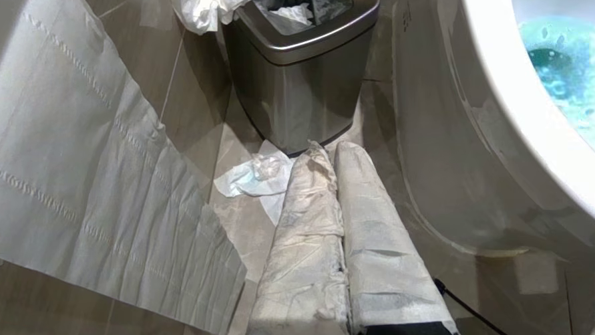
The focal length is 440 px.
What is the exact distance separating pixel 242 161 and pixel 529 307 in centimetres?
57.3

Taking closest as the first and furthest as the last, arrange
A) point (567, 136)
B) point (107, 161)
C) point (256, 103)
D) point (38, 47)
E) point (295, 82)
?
point (38, 47) → point (107, 161) → point (567, 136) → point (295, 82) → point (256, 103)

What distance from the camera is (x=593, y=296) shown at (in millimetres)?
762

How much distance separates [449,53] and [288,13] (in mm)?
335

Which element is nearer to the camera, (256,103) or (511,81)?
(511,81)

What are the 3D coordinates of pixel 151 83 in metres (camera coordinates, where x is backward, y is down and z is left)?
(-0.500, -0.097, 0.167)

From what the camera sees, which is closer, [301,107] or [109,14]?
[109,14]

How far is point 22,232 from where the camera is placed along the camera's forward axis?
161 mm

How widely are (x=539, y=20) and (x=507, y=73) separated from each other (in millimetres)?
274

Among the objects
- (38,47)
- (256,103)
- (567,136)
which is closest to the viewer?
(38,47)

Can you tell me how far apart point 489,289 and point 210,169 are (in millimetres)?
537

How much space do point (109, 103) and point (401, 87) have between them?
0.687 meters

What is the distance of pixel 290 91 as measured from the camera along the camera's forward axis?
631mm

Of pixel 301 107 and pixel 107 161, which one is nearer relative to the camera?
pixel 107 161

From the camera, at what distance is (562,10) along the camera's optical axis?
1.893ft

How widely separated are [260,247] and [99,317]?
369 millimetres

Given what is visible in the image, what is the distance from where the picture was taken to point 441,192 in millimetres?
678

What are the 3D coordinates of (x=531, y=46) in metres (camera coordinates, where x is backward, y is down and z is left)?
(-0.606, -0.166, -0.323)

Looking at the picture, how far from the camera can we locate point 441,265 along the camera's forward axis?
2.517ft

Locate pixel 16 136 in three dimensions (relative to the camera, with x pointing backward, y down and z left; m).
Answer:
(-0.154, -0.011, 0.100)

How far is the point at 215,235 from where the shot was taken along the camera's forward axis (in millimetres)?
435

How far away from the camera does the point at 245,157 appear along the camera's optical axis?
2.751ft

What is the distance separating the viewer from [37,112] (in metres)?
0.161
